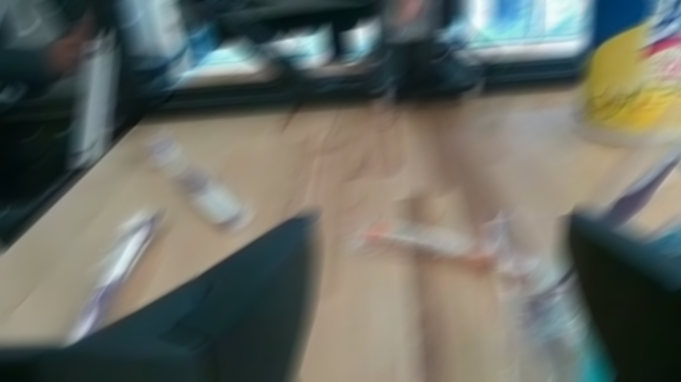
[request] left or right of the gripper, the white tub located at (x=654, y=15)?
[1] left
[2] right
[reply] 2
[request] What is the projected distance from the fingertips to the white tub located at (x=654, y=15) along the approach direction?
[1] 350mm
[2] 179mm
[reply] 1
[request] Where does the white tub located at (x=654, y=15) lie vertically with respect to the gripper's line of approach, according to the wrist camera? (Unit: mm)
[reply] Up: 5mm
